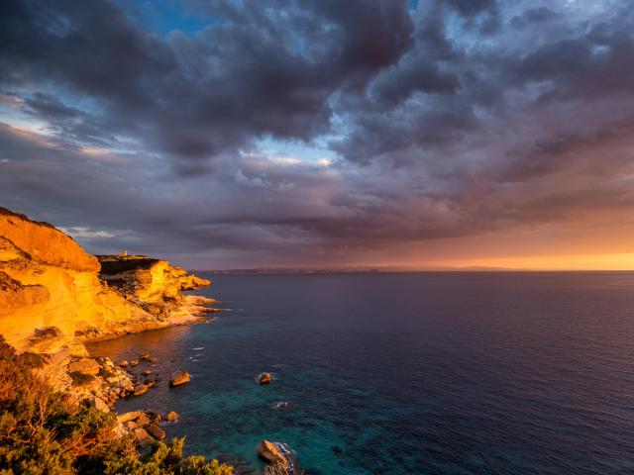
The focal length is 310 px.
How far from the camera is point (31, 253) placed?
46.7 metres

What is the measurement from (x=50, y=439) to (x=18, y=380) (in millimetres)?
9612

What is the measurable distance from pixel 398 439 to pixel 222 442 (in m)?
20.3

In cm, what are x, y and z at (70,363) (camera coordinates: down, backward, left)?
(1898, -4656, 3699)

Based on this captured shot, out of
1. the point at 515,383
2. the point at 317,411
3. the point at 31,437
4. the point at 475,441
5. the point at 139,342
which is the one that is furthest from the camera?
the point at 139,342

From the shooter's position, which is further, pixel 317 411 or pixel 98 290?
pixel 98 290

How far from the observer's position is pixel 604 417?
3953 centimetres

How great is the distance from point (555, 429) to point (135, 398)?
56.3 metres

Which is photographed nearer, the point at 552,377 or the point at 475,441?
the point at 475,441

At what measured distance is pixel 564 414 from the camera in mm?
40531

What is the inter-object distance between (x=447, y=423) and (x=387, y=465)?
11.7 m

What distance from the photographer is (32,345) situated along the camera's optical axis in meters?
38.5

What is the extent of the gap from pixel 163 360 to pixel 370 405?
4443cm

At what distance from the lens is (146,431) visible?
35.9 metres

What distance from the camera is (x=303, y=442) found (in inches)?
1407

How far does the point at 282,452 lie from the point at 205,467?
20127mm

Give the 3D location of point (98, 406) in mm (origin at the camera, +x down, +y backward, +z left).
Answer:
(19963, -36625, 25818)

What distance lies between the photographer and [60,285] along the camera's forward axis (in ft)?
167

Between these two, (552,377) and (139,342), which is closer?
(552,377)

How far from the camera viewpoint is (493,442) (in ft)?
113

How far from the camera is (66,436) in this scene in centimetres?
1728

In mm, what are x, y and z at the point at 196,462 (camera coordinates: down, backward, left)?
(12796, -17594, 6834)

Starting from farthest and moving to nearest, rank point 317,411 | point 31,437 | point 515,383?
point 515,383, point 317,411, point 31,437
